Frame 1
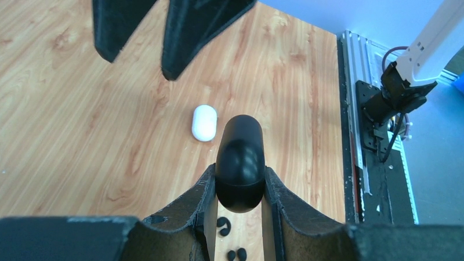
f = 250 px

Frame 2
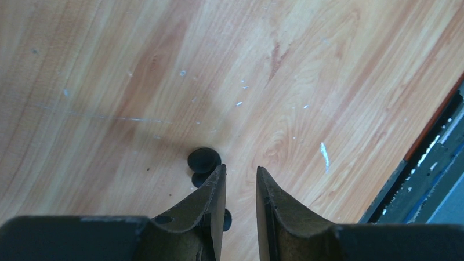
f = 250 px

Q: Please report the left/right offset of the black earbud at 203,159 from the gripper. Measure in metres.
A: left: 0.024
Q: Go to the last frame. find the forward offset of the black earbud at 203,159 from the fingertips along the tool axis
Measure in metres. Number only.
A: 0.011
